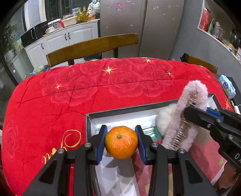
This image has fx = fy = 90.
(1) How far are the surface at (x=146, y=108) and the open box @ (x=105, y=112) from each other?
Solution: 56 mm
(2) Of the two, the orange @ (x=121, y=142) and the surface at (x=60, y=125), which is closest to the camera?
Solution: the orange @ (x=121, y=142)
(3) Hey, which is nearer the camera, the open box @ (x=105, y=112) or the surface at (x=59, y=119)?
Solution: the open box @ (x=105, y=112)
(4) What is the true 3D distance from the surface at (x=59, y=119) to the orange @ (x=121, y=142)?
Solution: 125 mm
